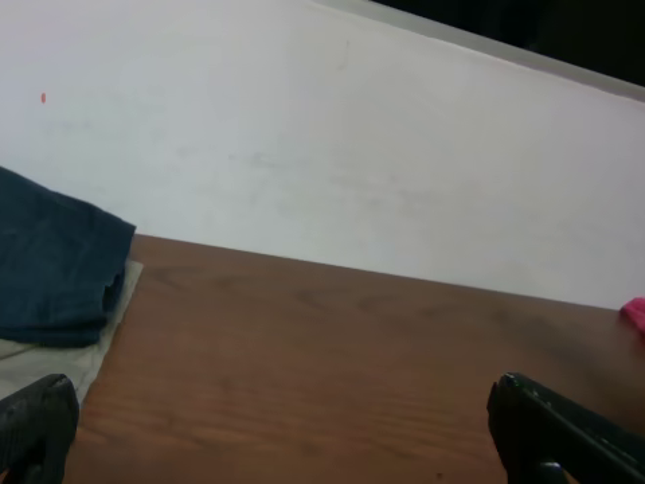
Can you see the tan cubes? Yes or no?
No
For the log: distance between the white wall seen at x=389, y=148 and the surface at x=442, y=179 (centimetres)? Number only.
10.0
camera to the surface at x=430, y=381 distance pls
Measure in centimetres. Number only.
51.8
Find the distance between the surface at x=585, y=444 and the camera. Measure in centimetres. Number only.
7.1
